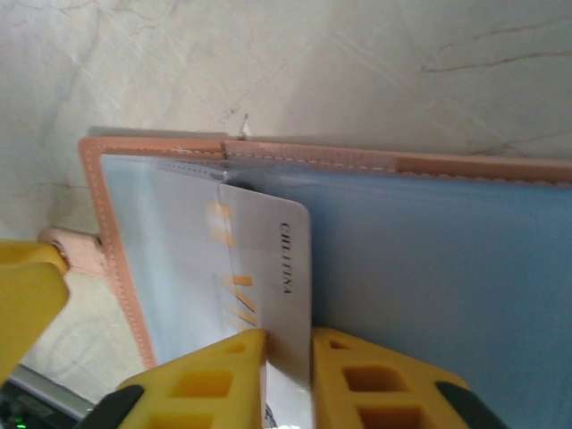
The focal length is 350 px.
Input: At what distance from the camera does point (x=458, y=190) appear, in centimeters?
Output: roughly 6.5 centimeters
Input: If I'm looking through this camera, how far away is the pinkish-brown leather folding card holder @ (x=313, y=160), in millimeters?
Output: roughly 81 millimeters
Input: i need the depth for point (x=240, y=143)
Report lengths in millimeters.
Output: roughly 89 millimeters
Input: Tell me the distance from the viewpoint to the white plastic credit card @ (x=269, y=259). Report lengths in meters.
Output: roughly 0.084 meters
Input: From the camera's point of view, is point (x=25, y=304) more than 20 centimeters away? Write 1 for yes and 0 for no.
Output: 0
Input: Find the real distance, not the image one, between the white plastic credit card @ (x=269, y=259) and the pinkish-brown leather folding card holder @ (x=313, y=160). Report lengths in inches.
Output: roughly 1.0 inches
